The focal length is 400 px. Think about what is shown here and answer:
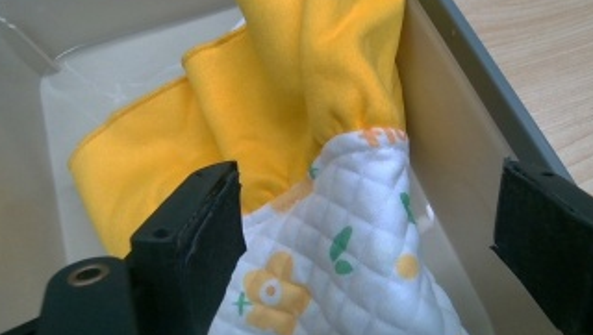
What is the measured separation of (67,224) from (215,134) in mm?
97

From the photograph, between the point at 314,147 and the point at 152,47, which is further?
the point at 152,47

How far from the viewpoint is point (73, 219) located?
20.6 cm

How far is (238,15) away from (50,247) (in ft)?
0.528

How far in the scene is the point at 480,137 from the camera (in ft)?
0.460

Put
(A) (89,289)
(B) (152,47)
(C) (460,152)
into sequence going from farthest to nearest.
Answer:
(B) (152,47) → (C) (460,152) → (A) (89,289)

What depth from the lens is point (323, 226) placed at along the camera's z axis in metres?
0.131

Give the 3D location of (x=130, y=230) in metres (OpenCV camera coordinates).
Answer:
(-0.067, 0.026, 0.168)

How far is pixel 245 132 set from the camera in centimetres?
16.6

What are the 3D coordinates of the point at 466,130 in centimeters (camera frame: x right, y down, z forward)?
(6.4, -1.4, 14.8)

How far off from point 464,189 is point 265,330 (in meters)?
0.096

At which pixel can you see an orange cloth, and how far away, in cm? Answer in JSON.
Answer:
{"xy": [306, 82], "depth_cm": 13.0}

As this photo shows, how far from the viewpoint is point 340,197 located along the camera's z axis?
4.90 inches

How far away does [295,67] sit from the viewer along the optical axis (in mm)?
136

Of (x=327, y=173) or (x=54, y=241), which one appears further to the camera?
(x=54, y=241)

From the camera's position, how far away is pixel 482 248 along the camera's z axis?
0.165 meters

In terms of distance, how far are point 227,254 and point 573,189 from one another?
75 millimetres

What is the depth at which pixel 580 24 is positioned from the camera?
0.243m
